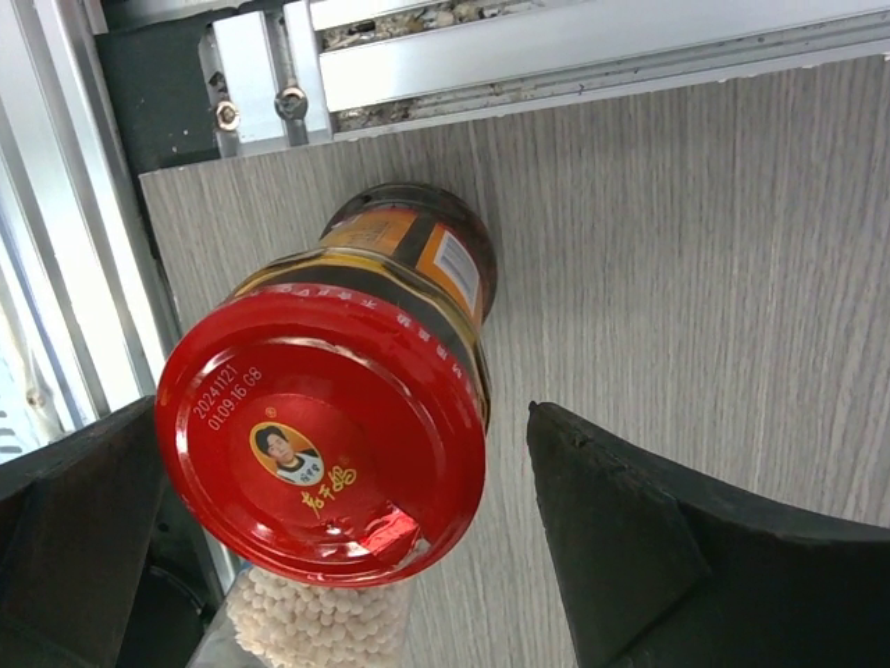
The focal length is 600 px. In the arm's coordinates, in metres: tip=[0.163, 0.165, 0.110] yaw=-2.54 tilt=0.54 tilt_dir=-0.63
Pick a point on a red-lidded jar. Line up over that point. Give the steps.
Red-lidded jar: pixel (321, 395)
Going straight down, the gripper lands at: (347, 409)
Error right in the image ~ 0.003 m
Error up in the image ~ 0.021 m
Image right, in the arm's axes = (cos(yaw), sin(yaw)) = (cos(-2.54), sin(-2.54)) = (-0.824, -0.566)
Image up, in the arm's axes = (-sin(yaw), cos(yaw)) = (0.566, -0.824)
Move = error right * image right + error up * image up = 0.003 * (-0.824, -0.566) + 0.021 * (0.566, -0.824) = (0.009, -0.019) m
New position = tip + move = (0.163, 0.165) + (0.009, -0.019) = (0.172, 0.146) m
Length of the move = sqrt(0.009**2 + (-0.019)**2) = 0.021 m
Lined up before moving (within 0.02 m)? 0.021 >= 0.02, so no
